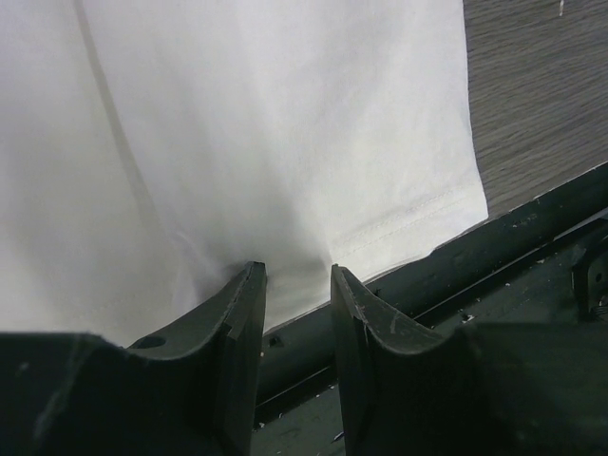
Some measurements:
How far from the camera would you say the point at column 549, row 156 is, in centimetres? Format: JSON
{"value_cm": 21.2}

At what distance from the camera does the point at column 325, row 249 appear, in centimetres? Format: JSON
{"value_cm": 16.6}

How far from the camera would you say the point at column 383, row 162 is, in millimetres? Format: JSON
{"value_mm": 169}

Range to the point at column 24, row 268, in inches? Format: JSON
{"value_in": 4.9}

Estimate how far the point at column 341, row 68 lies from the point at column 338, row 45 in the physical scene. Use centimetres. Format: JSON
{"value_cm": 0.9}

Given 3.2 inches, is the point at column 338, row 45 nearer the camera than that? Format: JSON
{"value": false}

